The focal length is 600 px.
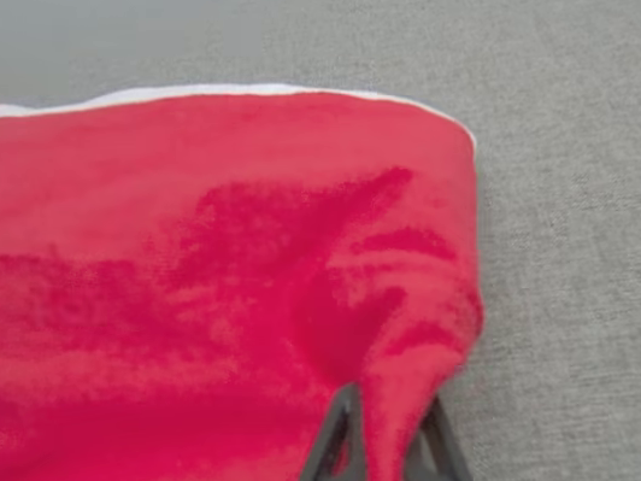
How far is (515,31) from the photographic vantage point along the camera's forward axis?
24.6cm

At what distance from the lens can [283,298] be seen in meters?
0.119

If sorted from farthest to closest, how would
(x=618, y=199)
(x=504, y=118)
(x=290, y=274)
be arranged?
1. (x=504, y=118)
2. (x=618, y=199)
3. (x=290, y=274)

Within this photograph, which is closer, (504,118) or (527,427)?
(527,427)

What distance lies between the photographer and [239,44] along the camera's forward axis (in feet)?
0.951

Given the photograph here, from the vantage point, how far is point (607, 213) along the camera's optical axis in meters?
0.160

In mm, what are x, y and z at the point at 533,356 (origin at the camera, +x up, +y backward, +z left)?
(-27, -133, -50)

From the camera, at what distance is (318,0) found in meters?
0.322

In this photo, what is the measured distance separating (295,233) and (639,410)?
0.082 m

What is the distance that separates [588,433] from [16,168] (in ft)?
0.462

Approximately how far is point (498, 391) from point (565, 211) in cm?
6.2

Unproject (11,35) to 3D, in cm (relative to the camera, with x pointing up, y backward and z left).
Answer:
(20.2, -63.6, 30.6)

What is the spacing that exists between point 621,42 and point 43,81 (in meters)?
0.256

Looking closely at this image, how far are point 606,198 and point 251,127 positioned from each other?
0.100 m

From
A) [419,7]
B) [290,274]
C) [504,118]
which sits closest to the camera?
[290,274]

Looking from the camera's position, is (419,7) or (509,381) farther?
(419,7)

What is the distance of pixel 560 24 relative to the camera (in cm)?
24.3

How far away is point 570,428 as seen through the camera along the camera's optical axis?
119 millimetres

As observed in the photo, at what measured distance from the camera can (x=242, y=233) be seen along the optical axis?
12.1 centimetres

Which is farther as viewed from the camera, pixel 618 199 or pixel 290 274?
pixel 618 199

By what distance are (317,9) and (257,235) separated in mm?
220

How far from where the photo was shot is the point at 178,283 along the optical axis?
0.391 feet

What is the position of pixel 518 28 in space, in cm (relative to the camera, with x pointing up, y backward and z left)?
(8.8, -24.8, -8.2)
